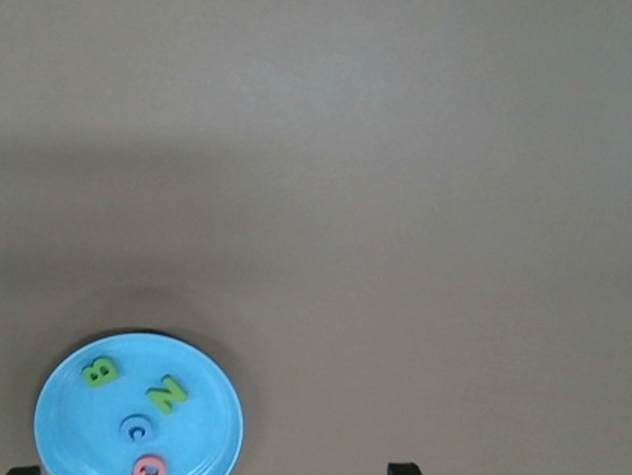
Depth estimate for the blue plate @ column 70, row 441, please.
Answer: About 53.9cm
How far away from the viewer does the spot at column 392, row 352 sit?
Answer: About 58.9cm
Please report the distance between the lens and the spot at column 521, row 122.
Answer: About 56.6cm
